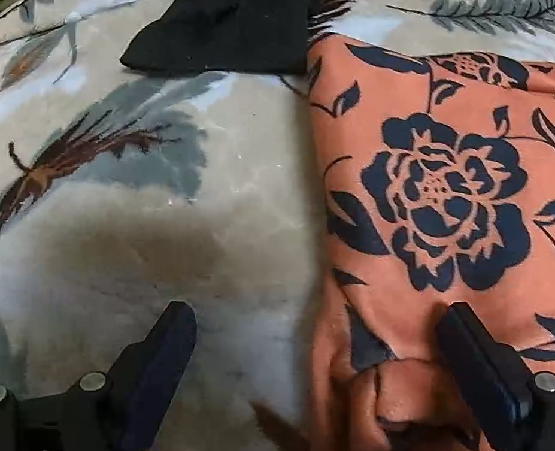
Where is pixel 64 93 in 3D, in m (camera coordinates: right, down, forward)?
(-0.145, -0.085, 0.206)

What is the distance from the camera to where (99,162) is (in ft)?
0.442

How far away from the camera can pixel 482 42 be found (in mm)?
218

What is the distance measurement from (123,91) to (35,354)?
0.161 metres

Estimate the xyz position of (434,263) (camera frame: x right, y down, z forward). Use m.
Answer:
(0.050, 0.013, 0.111)

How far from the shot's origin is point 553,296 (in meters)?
0.098

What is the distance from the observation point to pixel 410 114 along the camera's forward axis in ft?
0.459

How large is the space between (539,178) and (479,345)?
84 millimetres

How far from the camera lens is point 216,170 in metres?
0.153

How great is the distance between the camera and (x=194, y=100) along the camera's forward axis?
170 millimetres

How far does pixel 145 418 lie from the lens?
7.3 centimetres

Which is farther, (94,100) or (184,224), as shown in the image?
(94,100)

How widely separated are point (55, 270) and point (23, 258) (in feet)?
0.047

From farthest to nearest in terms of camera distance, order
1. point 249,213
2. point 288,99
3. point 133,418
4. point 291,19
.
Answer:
point 291,19 > point 288,99 > point 249,213 > point 133,418

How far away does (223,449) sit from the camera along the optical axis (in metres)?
0.103

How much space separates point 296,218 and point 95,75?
17.4 centimetres

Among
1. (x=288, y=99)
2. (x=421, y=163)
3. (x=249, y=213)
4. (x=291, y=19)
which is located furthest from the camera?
(x=291, y=19)

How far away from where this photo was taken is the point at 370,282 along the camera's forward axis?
0.358ft

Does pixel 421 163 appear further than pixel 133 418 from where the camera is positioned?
Yes

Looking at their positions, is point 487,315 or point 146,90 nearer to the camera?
point 487,315

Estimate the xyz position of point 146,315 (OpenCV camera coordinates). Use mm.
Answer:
(-43, 29, 111)

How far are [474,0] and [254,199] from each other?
0.271m

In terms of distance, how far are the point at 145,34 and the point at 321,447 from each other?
23.8 centimetres
